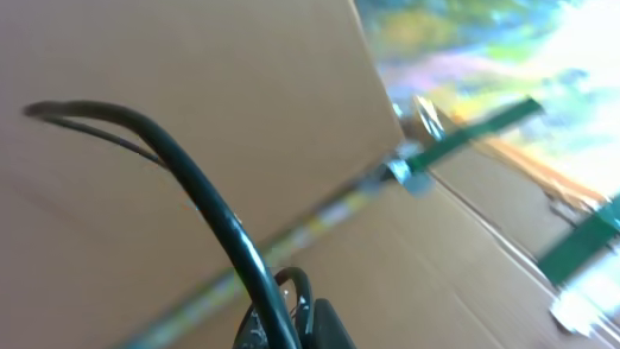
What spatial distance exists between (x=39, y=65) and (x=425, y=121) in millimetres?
587

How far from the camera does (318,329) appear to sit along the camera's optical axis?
2.93 inches

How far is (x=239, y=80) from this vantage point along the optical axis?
50.0 centimetres

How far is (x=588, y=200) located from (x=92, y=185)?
65.9 cm

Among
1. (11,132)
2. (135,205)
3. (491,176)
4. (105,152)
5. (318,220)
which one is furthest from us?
(318,220)

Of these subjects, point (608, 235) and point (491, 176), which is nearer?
point (608, 235)

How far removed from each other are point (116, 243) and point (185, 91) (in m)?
0.254

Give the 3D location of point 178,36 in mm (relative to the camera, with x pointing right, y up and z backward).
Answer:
(-152, 160, -442)

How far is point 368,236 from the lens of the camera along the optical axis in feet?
2.077

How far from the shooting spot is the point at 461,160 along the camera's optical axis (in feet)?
2.105

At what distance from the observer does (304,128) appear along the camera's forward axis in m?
0.584

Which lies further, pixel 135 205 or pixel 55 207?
pixel 135 205

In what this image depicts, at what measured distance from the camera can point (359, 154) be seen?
664mm

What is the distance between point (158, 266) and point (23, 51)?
36.1 centimetres

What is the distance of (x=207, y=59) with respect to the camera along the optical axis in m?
0.469

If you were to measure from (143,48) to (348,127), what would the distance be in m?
0.320

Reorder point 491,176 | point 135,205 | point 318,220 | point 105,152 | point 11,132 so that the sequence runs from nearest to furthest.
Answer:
point 11,132
point 105,152
point 135,205
point 491,176
point 318,220

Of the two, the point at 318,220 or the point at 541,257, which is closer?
the point at 541,257

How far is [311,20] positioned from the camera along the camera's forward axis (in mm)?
500

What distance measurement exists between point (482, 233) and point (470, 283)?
7.8cm

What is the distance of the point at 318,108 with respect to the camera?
0.576m

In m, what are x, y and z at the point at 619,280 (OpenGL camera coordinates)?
(0.359, -0.124, -0.446)

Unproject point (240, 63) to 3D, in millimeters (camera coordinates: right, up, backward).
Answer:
(-89, 141, -490)
